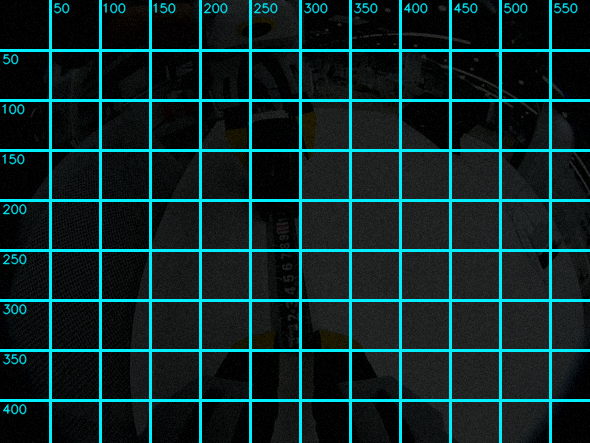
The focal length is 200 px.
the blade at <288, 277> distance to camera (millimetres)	143
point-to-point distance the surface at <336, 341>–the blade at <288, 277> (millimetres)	65
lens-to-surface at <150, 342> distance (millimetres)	107
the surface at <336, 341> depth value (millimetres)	89
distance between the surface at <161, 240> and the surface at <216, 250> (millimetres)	73
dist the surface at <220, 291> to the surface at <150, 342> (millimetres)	81
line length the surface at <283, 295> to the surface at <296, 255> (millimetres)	37
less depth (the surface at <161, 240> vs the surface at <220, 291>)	surface at <220, 291>
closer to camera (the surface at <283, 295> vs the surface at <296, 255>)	surface at <283, 295>
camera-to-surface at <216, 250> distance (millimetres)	165
